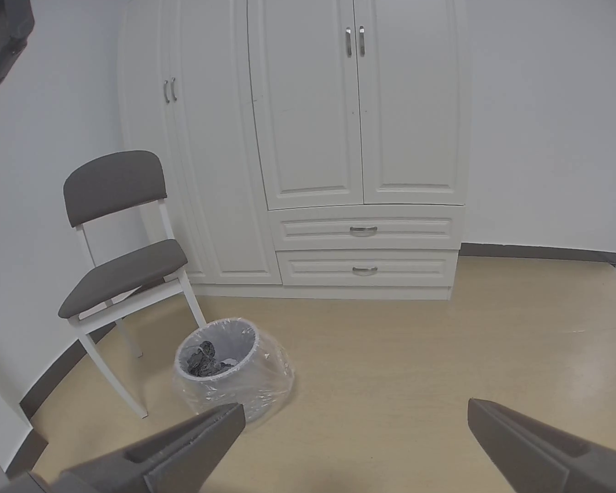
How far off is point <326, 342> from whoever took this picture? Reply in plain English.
The scene depth at point <326, 342> is 33.1 inches.
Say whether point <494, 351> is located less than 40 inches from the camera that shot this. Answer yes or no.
Yes.
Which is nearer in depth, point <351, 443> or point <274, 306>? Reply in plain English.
Of point <351, 443> and point <274, 306>, the camera is closer to point <351, 443>.
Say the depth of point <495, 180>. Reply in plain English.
Relative to the camera, point <495, 180> sits at a depth of 45.5 inches.
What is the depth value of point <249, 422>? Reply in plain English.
From where the picture was taken, point <249, 422> is about 21.5 inches away.
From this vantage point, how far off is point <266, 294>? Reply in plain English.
Along the camera's viewing axis, point <266, 294> is 47.8 inches out.
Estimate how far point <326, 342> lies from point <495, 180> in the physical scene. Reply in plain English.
As the crow flies, point <495, 180> to point <326, 342> is 53.1 inches.
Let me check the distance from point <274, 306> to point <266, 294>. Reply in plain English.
The straight-line distance between point <274, 306> and point <266, 294> is 3.8 inches.
